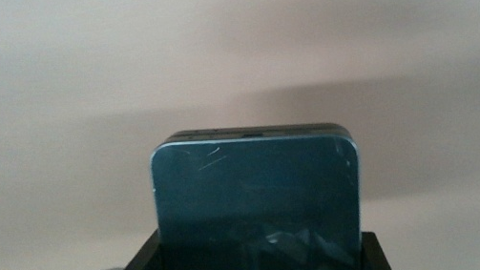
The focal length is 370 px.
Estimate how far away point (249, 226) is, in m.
0.134
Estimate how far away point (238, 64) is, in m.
0.222
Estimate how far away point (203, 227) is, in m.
0.135
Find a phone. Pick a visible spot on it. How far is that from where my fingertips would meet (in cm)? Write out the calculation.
Where the fingertips would meet: pixel (269, 244), depth ≈ 16.4 cm
Phone: pixel (258, 203), depth ≈ 13.3 cm
Forward = object depth - fingertip depth = 13.3 - 16.4 = -3.1 cm
Right of the fingertips ≈ -0.2 cm
Down from the fingertips ≈ -2.6 cm
Distance = sqrt(forward^2 + right^2 + down^2) = sqrt((-3.1)^2 + (-0.2)^2 + (-2.6)^2) = 4.1 cm
